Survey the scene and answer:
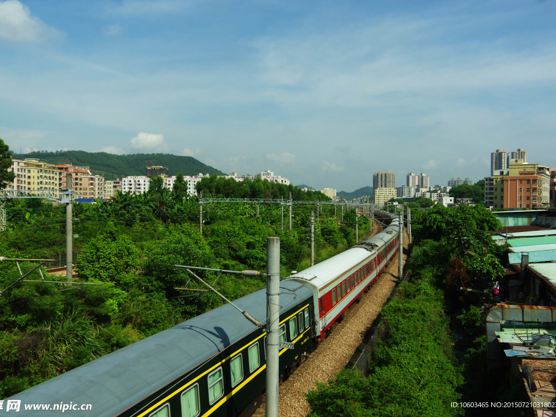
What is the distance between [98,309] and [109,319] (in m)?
0.87

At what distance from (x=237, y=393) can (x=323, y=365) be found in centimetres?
466

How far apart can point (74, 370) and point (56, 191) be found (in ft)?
66.0

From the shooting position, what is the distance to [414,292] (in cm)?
1784

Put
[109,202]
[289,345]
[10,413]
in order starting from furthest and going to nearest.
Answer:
1. [109,202]
2. [289,345]
3. [10,413]

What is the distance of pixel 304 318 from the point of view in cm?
1155

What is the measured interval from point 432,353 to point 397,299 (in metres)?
5.64

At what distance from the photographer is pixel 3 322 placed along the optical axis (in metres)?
11.7

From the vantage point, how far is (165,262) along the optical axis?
1675 cm

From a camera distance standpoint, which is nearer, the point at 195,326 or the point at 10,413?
the point at 10,413

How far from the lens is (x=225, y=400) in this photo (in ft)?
25.1

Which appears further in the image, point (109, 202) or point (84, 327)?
point (109, 202)

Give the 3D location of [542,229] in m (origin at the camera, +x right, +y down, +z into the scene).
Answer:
(22.31, 1.76, 31.86)

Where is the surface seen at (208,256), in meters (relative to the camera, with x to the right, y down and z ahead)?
(-3.64, 2.53, 19.67)

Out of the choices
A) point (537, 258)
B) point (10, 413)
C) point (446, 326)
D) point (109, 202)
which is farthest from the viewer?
point (109, 202)

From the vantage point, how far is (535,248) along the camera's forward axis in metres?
20.6

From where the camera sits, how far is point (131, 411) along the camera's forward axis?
5605mm

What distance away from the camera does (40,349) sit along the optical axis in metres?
11.4

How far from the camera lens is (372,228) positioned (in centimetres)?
6017

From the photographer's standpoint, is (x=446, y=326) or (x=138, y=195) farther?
(x=138, y=195)

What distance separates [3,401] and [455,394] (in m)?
9.21

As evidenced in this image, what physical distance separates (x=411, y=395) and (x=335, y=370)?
4.46 m

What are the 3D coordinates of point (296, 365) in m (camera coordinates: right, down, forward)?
(0.56, 4.89, 11.69)
